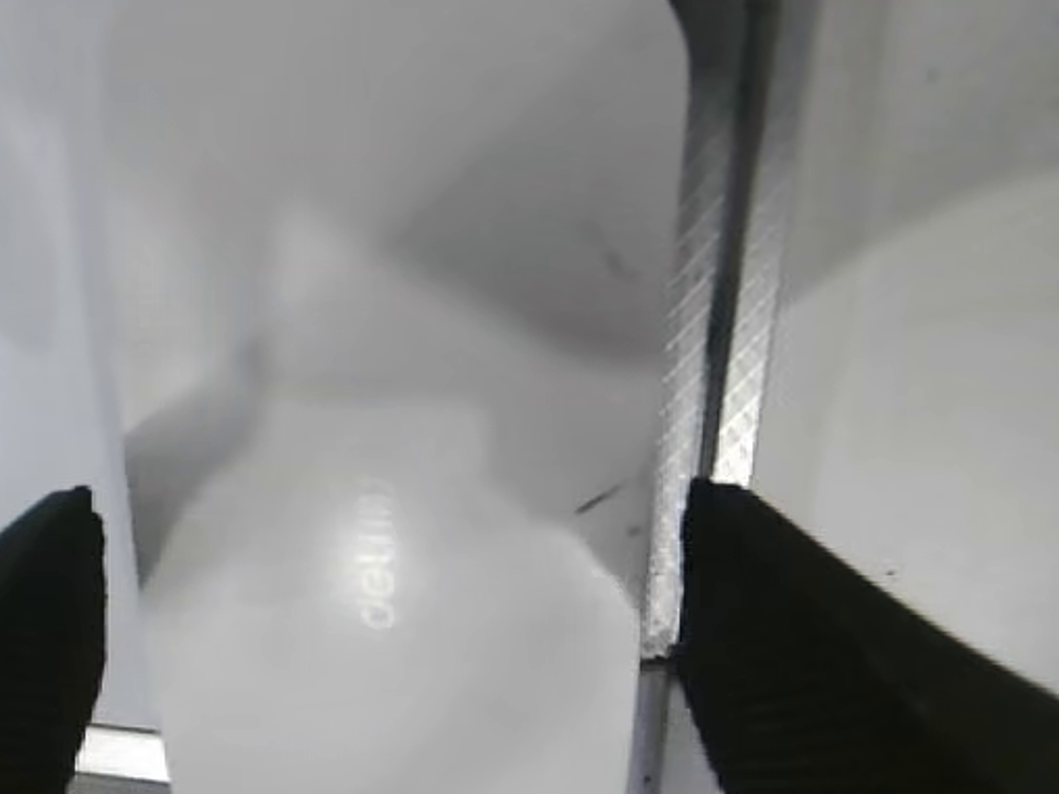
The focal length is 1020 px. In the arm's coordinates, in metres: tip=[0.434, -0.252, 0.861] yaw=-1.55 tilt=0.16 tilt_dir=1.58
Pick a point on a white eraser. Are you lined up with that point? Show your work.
White eraser: pixel (392, 399)
Spot straight below the gripper: (386, 551)
Error right in the picture ≈ 0.001 m
Error up in the picture ≈ 0.022 m
Picture right, in the arm's axes = (cos(yaw), sin(yaw)) = (cos(-1.55), sin(-1.55)) = (0.021, -1.000)
Picture up, in the arm's axes = (-sin(yaw), cos(yaw)) = (1.000, 0.021)
Move = error right × picture right + error up × picture up = 0.001 × (0.021, -1.000) + 0.022 × (1.000, 0.021) = (0.022, -0.001) m
Goal = tip + move = (0.434, -0.252) + (0.022, -0.001) = (0.456, -0.253) m
Distance to move = √(0.022² + (-0.001)²) = 0.022 m
Lined up (within 0.02 m)? 0.022 ≥ 0.02, so no
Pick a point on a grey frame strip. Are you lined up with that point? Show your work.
Grey frame strip: pixel (697, 313)
Spot straight below the gripper: (386, 551)
Error right in the picture ≈ 0.037 m
Error up in the picture ≈ 0.021 m
Picture right, in the arm's axes = (cos(yaw), sin(yaw)) = (cos(-1.55), sin(-1.55)) = (0.021, -1.000)
Picture up, in the arm's axes = (-sin(yaw), cos(yaw)) = (1.000, 0.021)
Move = error right × picture right + error up × picture up = 0.037 × (0.021, -1.000) + 0.021 × (1.000, 0.021) = (0.022, -0.037) m
Goal = tip + move = (0.434, -0.252) + (0.022, -0.037) = (0.456, -0.289) m
Distance to move = √(0.022² + (-0.037)²) = 0.043 m
Lined up (within 0.02 m)? 0.043 ≥ 0.02, so no
